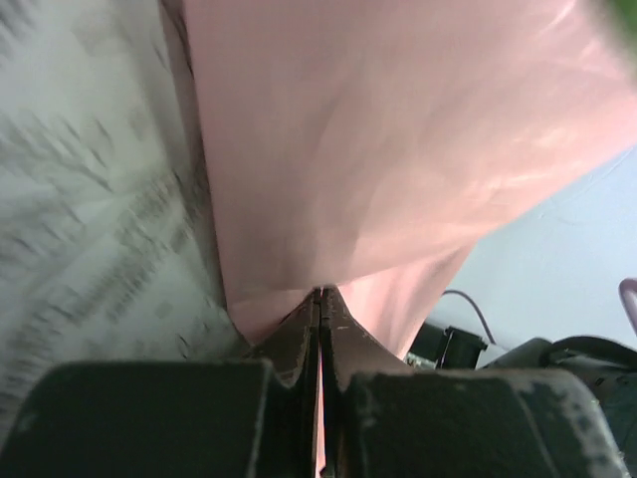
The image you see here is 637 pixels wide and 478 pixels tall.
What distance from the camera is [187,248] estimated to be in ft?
0.25

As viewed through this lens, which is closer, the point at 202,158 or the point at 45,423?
the point at 45,423

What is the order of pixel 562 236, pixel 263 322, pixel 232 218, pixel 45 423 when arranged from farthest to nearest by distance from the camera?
pixel 562 236 > pixel 263 322 > pixel 232 218 > pixel 45 423

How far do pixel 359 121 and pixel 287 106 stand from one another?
0.02 m

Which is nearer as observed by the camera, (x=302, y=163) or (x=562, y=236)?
(x=302, y=163)

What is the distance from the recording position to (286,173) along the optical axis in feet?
0.32

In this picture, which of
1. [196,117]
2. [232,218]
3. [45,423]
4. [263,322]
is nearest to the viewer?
[45,423]

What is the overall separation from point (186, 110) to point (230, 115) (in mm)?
11

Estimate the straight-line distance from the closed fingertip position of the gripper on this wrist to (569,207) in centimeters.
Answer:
80.8

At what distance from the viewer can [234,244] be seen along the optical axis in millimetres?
96

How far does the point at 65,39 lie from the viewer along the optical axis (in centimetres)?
4.4

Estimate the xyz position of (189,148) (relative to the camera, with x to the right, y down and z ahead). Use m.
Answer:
(-0.024, -0.016, 0.070)

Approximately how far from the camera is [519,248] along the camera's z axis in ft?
2.86

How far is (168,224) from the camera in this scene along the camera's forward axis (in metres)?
0.07

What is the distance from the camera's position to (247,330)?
11.4 centimetres

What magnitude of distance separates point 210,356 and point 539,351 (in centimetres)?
28.6

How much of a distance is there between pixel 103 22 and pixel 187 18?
1.6 cm

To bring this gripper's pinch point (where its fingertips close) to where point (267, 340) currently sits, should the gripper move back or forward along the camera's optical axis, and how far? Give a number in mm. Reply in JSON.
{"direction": "back", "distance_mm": 60}

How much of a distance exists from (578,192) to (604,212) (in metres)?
0.06

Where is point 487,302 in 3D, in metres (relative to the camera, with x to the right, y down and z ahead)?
(0.411, 0.157, 0.982)

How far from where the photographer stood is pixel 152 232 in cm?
6.6

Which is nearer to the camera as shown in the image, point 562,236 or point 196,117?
point 196,117

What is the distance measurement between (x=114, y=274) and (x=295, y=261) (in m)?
0.06

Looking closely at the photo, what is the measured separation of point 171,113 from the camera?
0.206ft

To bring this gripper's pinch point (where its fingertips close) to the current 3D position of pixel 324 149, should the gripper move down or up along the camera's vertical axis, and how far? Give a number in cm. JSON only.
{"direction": "up", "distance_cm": 4.3}

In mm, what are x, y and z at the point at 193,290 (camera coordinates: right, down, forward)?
(-28, 11, 82)

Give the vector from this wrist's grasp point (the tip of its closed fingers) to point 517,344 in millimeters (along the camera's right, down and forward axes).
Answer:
(495, 246, 842)
